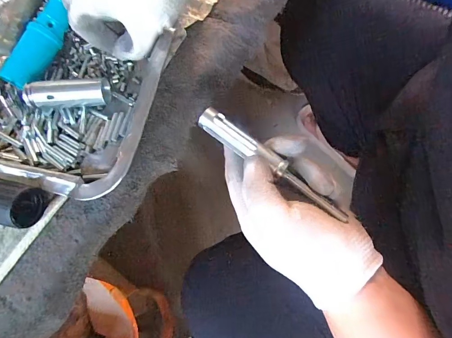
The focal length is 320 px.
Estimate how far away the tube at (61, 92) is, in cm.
28.5
